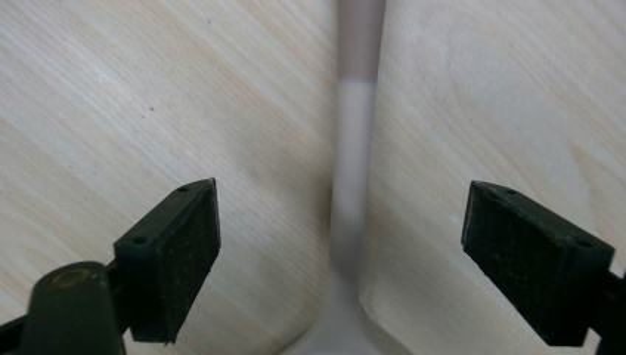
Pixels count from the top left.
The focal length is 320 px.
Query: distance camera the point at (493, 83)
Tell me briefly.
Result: I'd say 0.127 meters.
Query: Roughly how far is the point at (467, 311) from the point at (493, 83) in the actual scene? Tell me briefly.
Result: Around 0.099 meters.
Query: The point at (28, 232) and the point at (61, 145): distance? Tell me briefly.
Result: I get 0.044 meters.
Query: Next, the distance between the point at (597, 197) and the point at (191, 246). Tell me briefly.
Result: Straight line: 0.158 meters.
